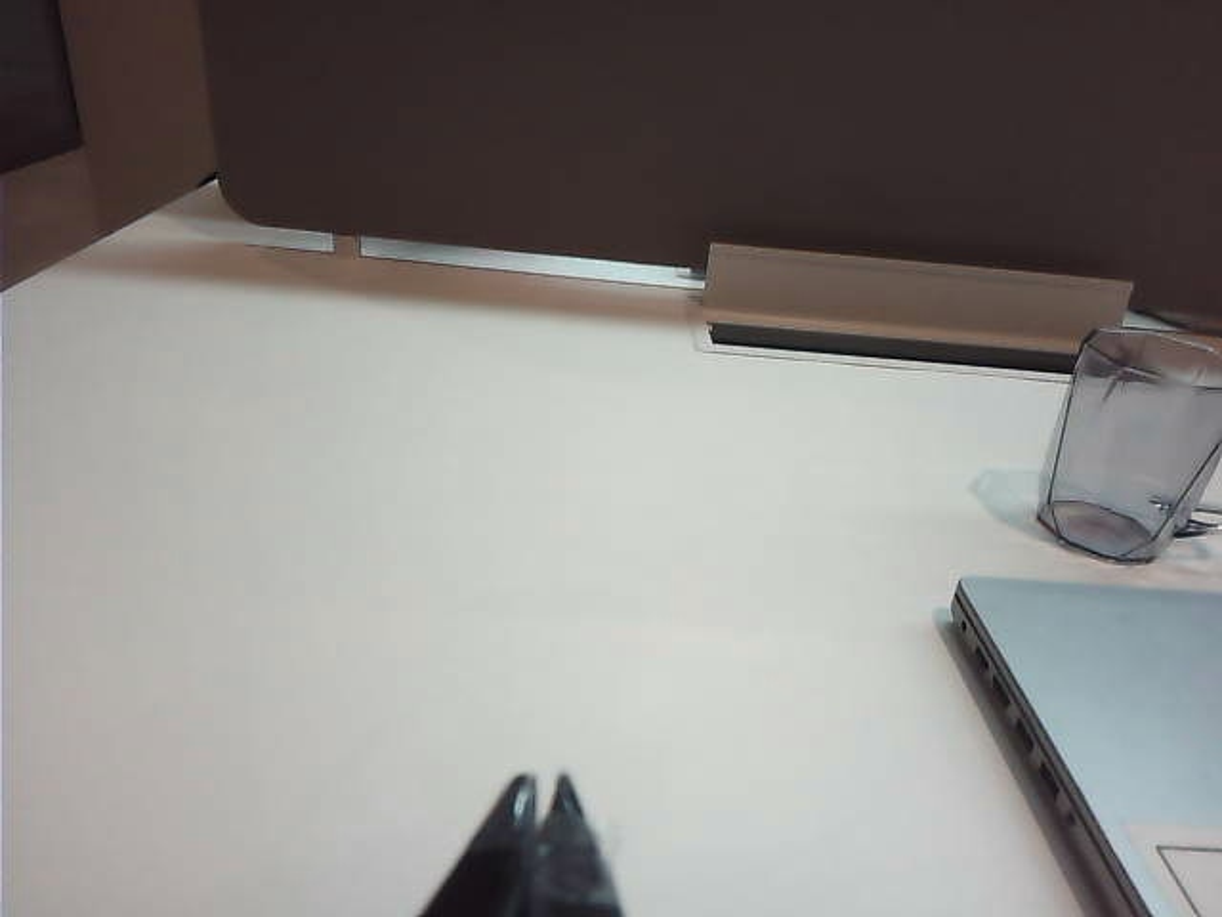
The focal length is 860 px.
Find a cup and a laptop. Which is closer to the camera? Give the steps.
Cup: pixel (1135, 449), depth ~ 43.1 cm
Laptop: pixel (1100, 677), depth ~ 33.8 cm
Depths: 33.8 < 43.1
Answer: laptop
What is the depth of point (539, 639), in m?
0.353
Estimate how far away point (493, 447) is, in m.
0.492
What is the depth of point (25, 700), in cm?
29.9
